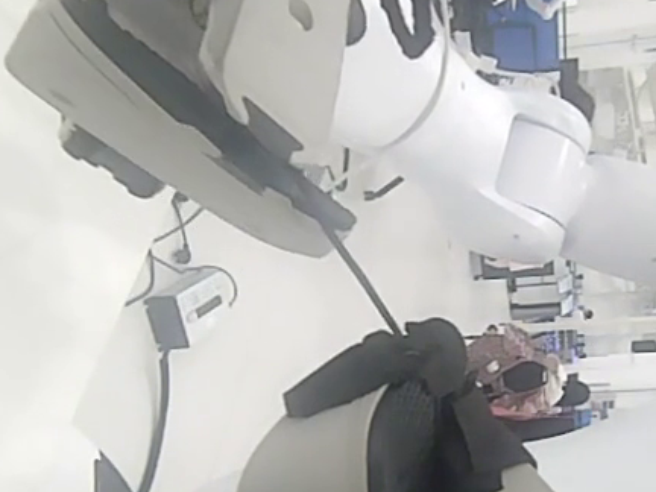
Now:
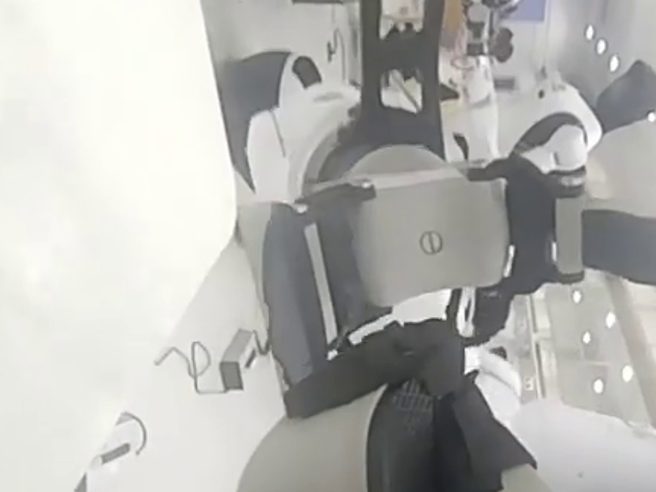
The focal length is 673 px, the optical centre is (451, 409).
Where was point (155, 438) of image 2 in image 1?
[244, 291]
